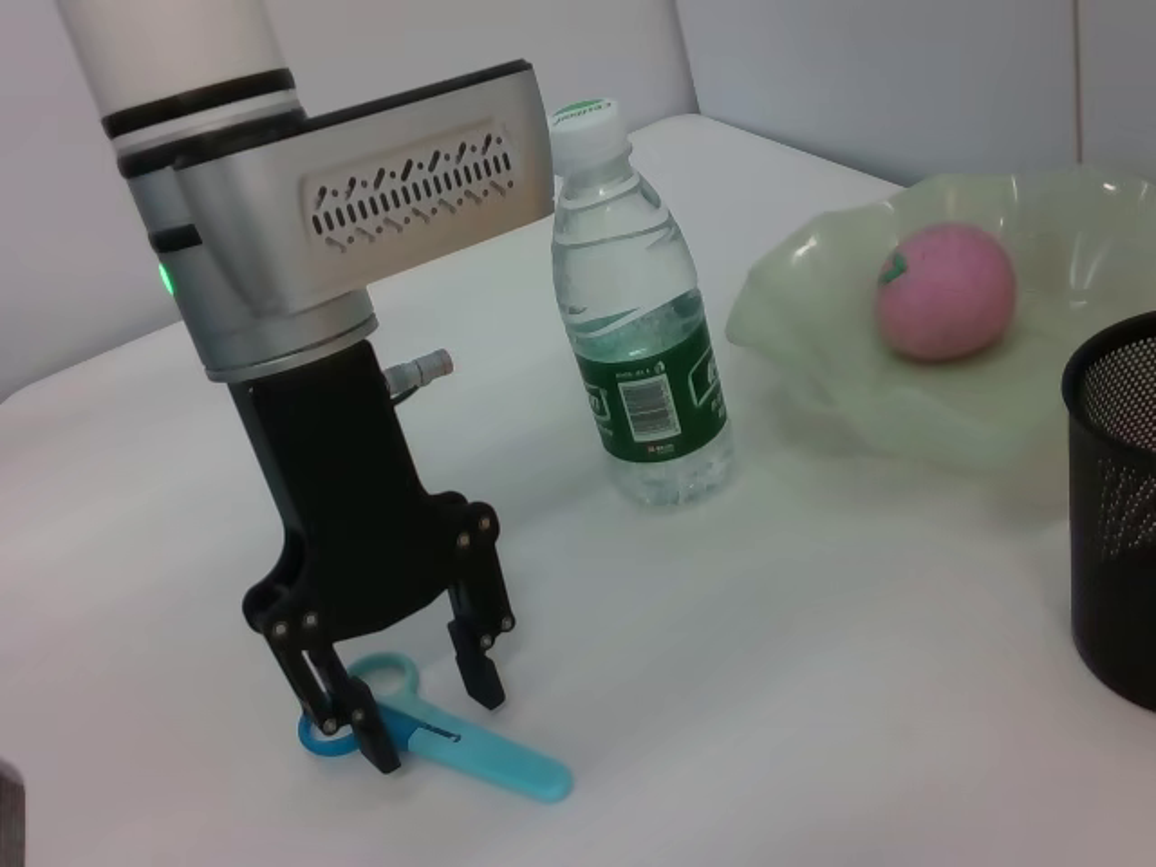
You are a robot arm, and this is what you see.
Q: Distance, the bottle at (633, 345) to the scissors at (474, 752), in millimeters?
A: About 171mm apart.
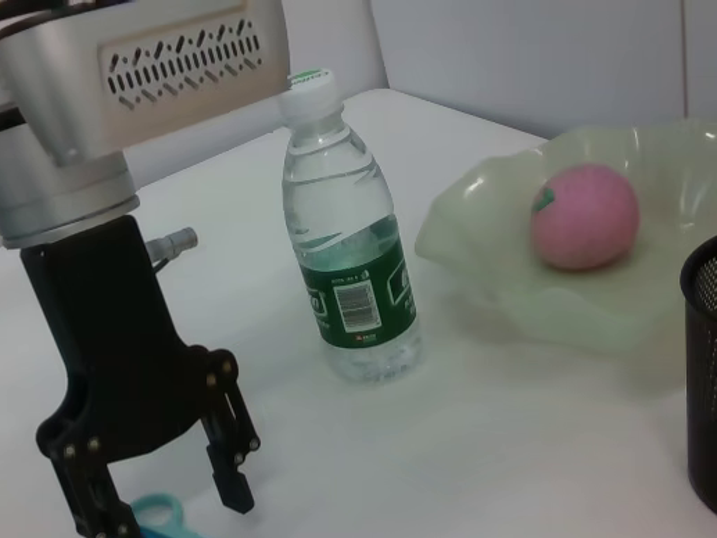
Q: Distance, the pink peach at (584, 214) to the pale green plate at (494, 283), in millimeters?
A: About 68mm apart.
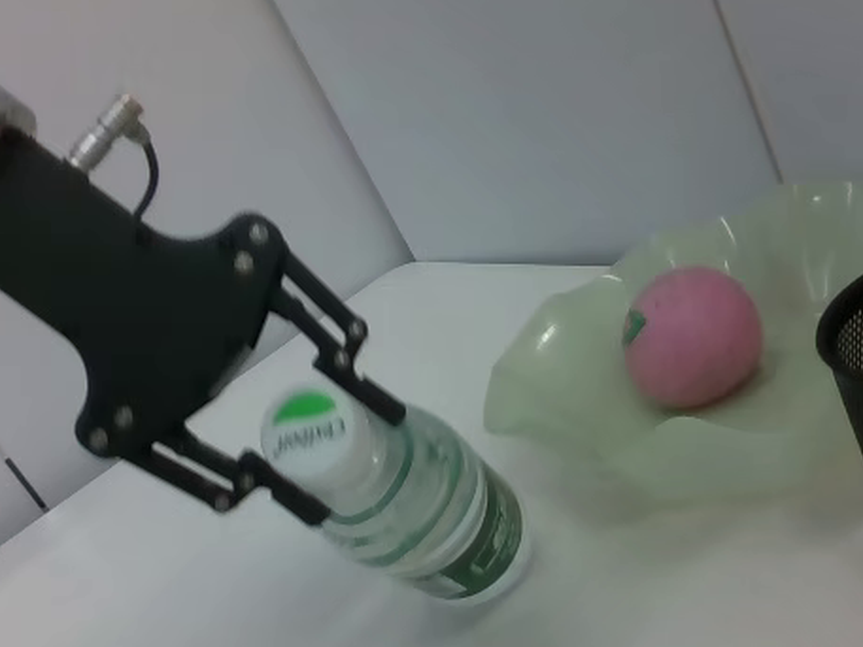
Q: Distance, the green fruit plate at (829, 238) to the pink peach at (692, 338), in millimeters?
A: About 91mm apart.
